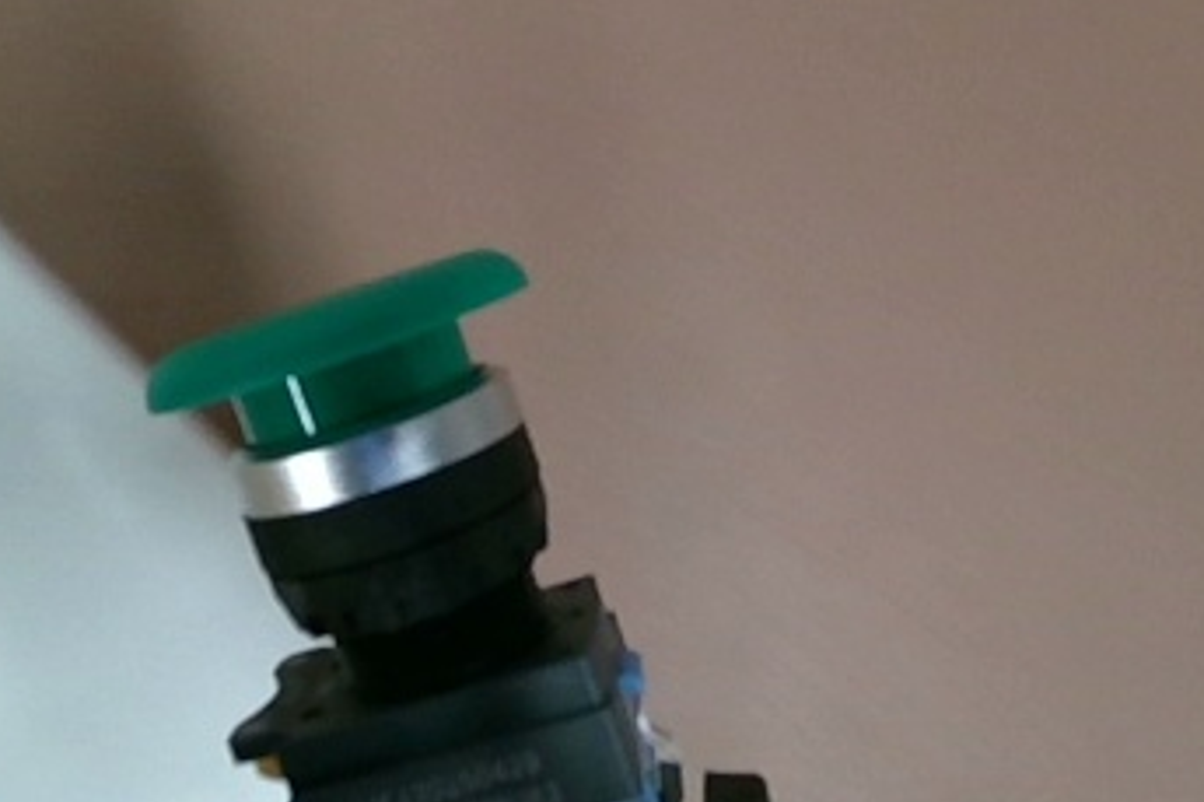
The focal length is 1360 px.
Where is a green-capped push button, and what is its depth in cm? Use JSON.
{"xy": [369, 355], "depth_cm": 12.7}
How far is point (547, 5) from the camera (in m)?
0.361
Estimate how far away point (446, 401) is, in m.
0.125
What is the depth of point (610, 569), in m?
0.357
